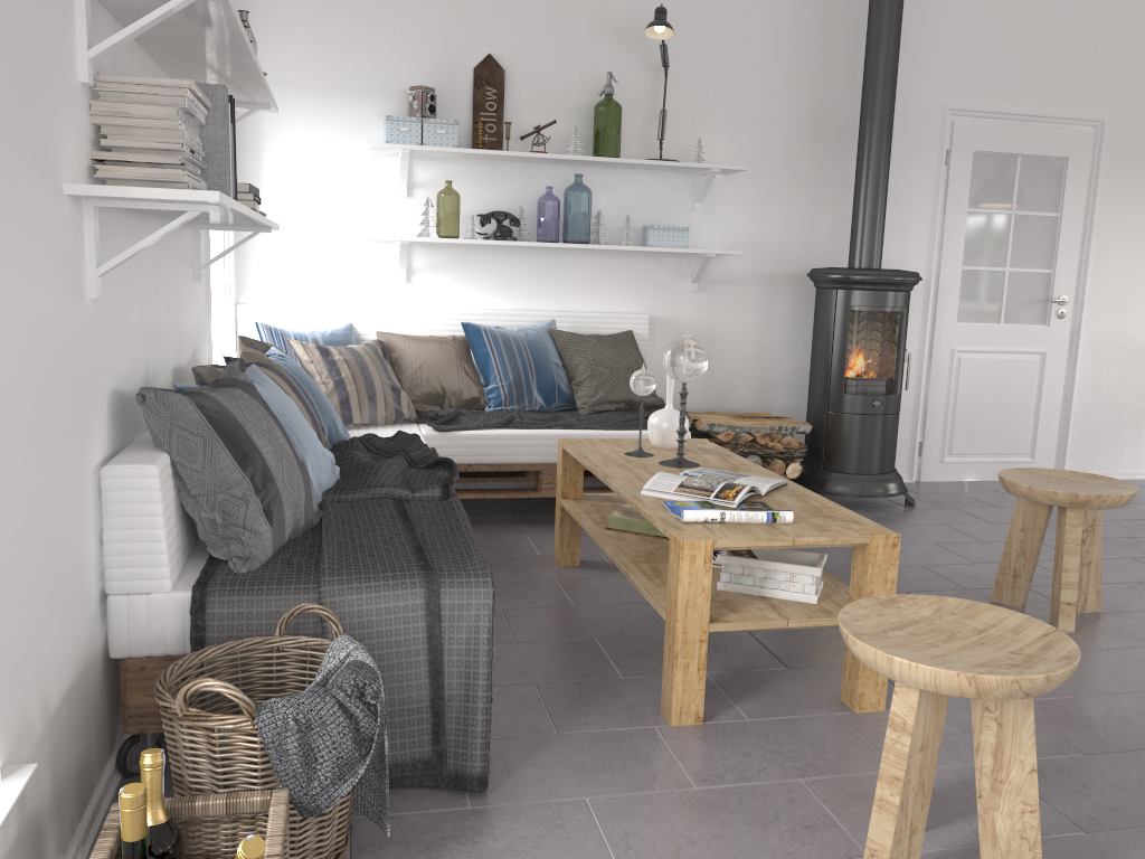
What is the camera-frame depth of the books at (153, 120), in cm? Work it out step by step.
Edges: (90, 111), (204, 122)
Actual size across the line of sight ~ 24.6 cm
Apparent size = sqrt((204 - 90)**2 + (122 - 111)**2) = 115 px
Focal length ~ 990 px
Distance from the camera = focal length * actual size / apparent size = 990 * 24.6 / 115 = 211.8 cm
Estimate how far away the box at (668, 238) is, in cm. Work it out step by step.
Edges: (642, 235), (688, 237)
Actual size across the line of sight ~ 23.2 cm
Apparent size = sqrt((688 - 642)**2 + (237 - 235)**2) = 46 px
Distance from the camera = focal length * actual size / apparent size = 990 * 23.2 / 46 = 499.3 cm
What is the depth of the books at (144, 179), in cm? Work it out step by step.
Edges: (94, 176), (205, 181)
Actual size across the line of sight ~ 24.0 cm
Apparent size = sqrt((205 - 94)**2 + (181 - 176)**2) = 111 px
Distance from the camera = focal length * actual size / apparent size = 990 * 24.0 / 111 = 214.1 cm
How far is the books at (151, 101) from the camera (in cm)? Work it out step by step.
Edges: (99, 97), (204, 114)
Actual size across the line of sight ~ 23.1 cm
Apparent size = sqrt((204 - 99)**2 + (114 - 97)**2) = 106 px
Distance from the camera = focal length * actual size / apparent size = 990 * 23.1 / 106 = 215.7 cm
